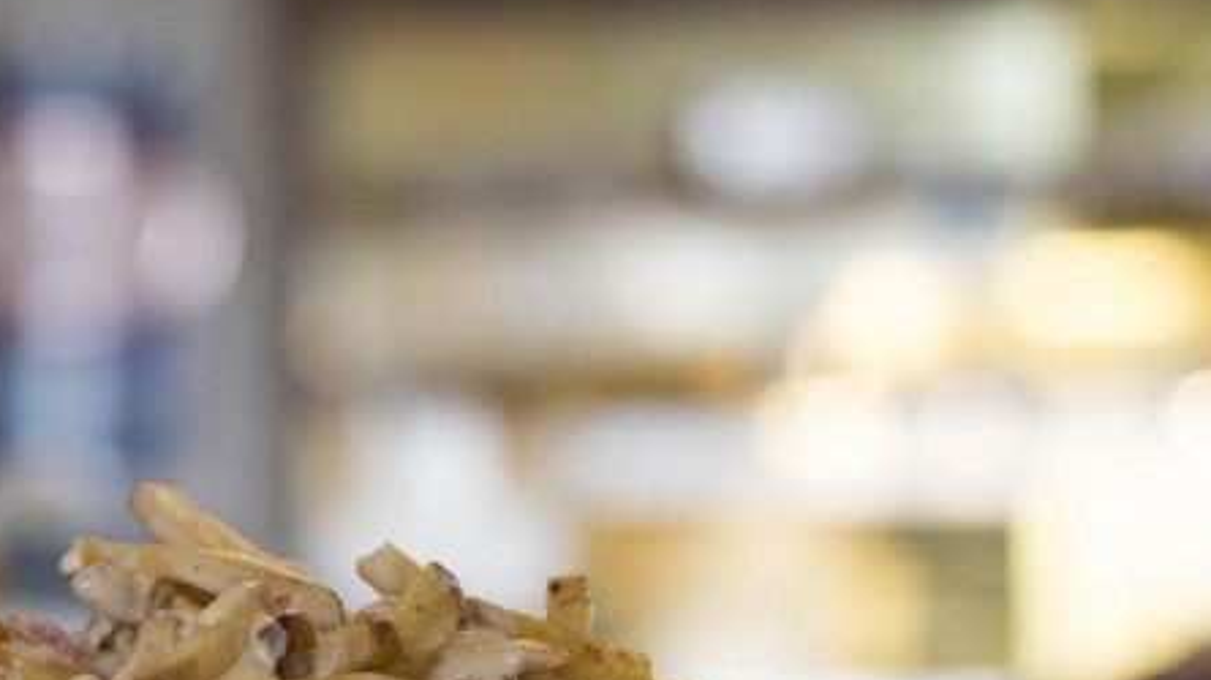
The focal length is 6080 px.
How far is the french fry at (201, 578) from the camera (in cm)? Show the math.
Endpoints: (68, 576), (332, 594)
Actual size ≈ 3.5 cm
Apparent size = sqrt((332 - 68)^2 + (594 - 576)^2) = 265 px
Distance from the camera = focal length * actual size / apparent size = 6080 * 3.5 / 265 = 80.3 cm
